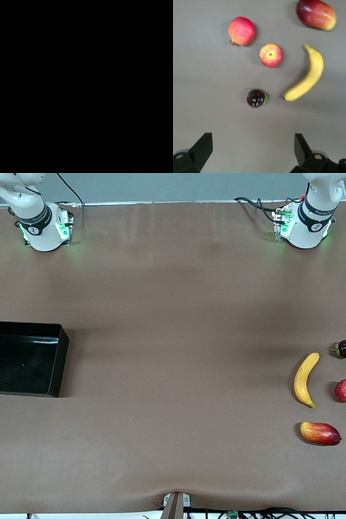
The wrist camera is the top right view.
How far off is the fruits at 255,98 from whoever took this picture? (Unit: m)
0.450 m
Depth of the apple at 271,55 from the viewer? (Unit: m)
0.400 m
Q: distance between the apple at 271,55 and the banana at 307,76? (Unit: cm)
13.8 cm
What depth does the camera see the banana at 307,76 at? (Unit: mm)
441 mm
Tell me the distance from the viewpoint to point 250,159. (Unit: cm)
56.2 cm
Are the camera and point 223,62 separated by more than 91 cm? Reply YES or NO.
NO
